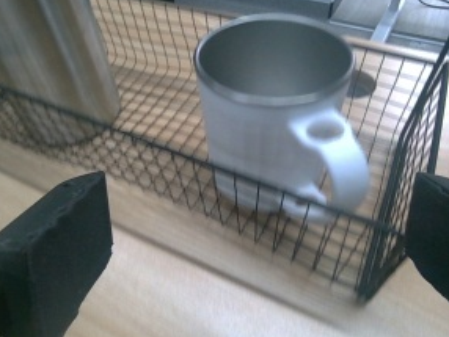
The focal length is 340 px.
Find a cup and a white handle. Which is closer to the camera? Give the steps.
Cup: at (275, 61), depth ≈ 23.2 cm
White handle: at (324, 132), depth ≈ 16.8 cm
Depths: 16.8 < 23.2
Answer: white handle
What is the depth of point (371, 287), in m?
0.186
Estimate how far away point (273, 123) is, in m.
0.166
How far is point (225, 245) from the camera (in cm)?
22.6
